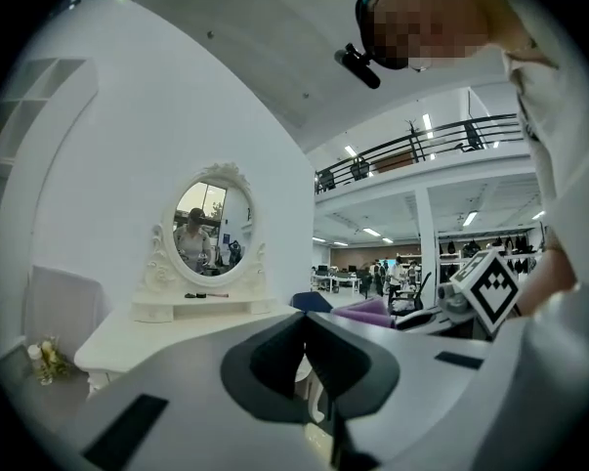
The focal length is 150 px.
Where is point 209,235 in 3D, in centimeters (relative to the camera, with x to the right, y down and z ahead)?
(-46.7, 0.1, 75.0)

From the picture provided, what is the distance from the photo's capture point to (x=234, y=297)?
714 mm

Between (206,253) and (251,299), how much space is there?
345mm

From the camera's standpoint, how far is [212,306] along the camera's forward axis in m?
0.627

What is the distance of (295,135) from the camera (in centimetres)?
472.3

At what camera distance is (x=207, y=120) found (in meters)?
0.734

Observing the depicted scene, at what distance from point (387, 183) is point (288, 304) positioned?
2.695 meters

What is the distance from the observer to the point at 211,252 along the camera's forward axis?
0.746 metres

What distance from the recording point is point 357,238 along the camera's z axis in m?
5.817

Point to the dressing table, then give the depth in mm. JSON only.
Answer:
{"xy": [185, 325], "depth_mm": 468}

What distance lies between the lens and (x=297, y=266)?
3.714 ft

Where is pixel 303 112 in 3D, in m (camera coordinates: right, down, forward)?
(0.243, -3.845, 3.849)

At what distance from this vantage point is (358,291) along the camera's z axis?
16.997 ft

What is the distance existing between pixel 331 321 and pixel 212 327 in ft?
2.119

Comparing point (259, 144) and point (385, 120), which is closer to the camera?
point (259, 144)

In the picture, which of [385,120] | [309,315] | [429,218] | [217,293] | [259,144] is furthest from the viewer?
[385,120]

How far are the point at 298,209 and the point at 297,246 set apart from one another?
0.310m

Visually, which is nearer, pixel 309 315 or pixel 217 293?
pixel 309 315
